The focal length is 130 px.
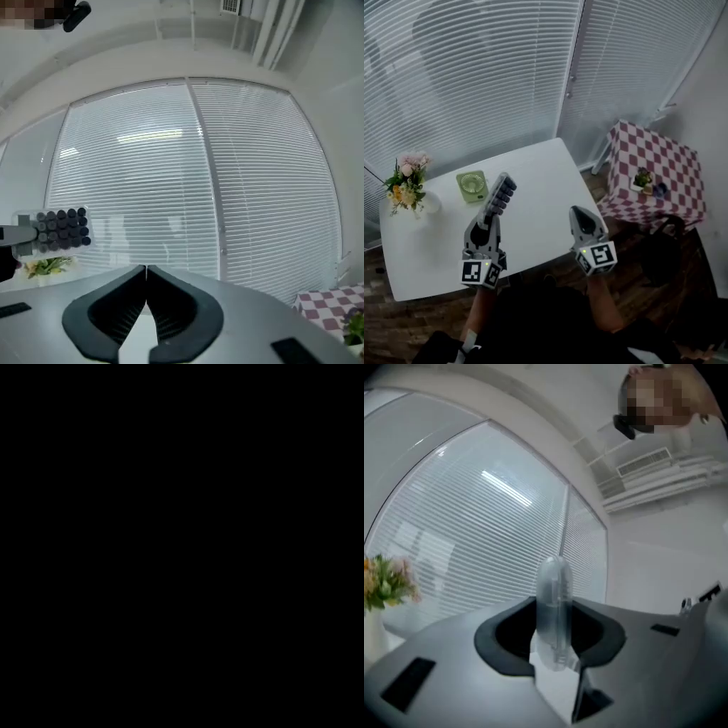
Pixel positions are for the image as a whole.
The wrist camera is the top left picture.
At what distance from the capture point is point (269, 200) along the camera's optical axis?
717 millimetres

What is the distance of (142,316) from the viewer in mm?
370

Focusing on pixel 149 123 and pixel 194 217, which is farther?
pixel 149 123

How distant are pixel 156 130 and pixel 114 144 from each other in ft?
0.913

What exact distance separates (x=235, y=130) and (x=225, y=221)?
1.893 ft

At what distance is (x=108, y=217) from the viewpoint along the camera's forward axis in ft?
1.970

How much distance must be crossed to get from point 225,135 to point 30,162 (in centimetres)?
149.8

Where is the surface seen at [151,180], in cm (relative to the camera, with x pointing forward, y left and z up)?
(69.2, 16.2, 1.1)

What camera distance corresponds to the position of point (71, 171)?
665 millimetres

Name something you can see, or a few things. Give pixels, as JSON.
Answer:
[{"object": "calculator", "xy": [58, 228]}]

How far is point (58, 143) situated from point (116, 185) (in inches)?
25.84

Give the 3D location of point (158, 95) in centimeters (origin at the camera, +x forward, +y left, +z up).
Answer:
(91.9, 15.1, 66.1)

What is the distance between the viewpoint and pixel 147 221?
0.618 meters

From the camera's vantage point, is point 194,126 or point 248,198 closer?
point 248,198

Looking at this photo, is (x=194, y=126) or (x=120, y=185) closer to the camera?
(x=120, y=185)

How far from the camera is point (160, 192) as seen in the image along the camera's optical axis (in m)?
0.674

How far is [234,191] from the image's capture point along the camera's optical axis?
71.1cm

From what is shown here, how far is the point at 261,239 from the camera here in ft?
2.103
